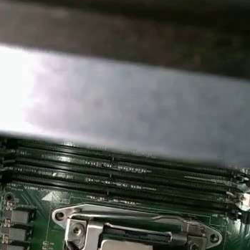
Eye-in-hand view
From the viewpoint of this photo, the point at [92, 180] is 170mm away.
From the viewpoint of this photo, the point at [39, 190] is 173mm away.
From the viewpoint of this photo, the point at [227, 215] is 164mm away.
